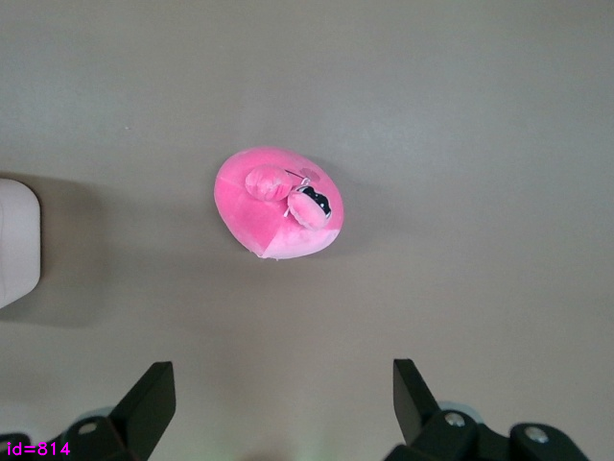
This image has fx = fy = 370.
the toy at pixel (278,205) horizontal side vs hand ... left
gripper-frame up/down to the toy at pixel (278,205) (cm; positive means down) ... -5.9
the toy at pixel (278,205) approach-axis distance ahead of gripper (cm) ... 29.5
